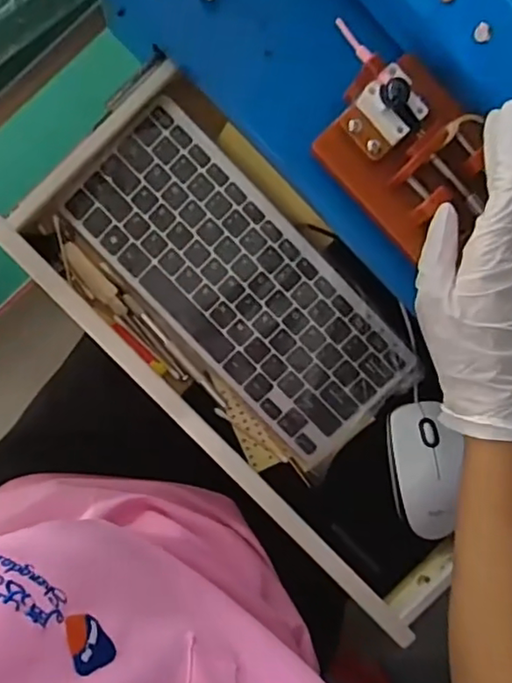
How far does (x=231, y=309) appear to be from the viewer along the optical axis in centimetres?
46.3

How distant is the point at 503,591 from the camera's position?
0.354 m

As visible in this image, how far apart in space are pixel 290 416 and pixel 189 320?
0.357 feet

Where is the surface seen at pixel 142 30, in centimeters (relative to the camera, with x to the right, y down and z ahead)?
(-8.0, -21.6, 43.4)

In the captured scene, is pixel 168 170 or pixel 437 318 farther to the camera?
pixel 168 170

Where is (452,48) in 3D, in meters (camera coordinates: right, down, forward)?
(0.116, -0.172, 0.377)

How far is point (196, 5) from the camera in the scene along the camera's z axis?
0.423m

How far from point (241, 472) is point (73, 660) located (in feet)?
0.722

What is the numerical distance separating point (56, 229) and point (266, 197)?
162 millimetres

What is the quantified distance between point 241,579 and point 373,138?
0.314 metres

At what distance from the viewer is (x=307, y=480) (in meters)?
0.473

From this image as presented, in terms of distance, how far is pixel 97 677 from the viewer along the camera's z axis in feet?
0.744

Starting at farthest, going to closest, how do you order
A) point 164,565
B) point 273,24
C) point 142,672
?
point 273,24 → point 164,565 → point 142,672

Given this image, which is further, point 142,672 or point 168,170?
point 168,170

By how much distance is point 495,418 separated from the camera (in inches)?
13.45

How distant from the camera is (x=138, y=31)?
1.425 ft

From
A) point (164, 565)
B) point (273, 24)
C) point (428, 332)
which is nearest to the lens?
point (164, 565)

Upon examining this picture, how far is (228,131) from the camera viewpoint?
1.514ft

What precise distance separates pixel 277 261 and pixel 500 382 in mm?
190

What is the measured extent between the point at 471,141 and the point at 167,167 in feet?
0.698

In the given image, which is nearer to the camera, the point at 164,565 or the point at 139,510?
the point at 164,565

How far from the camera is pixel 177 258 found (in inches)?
18.17

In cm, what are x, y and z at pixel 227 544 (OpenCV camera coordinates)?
(-2.2, 15.4, 43.8)
